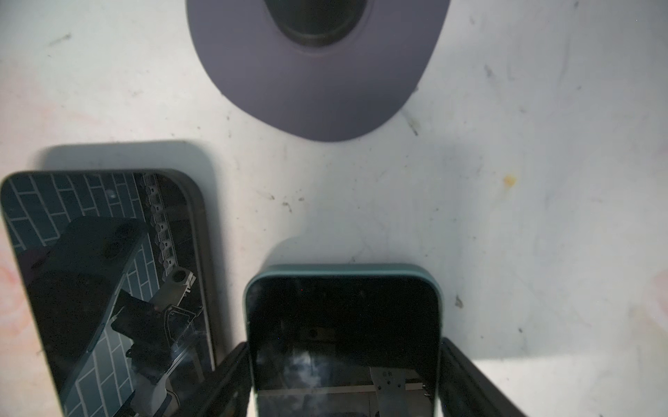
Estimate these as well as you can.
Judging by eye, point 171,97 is 8.4 cm from the camera.
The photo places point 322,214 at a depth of 8.9 cm.
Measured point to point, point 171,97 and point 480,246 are 12.4 cm apart.
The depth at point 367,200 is 8.7 cm.
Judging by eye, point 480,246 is 8.9 cm from the camera.
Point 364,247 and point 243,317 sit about 5.8 cm from each other.
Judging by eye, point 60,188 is 8.4 cm from the camera.
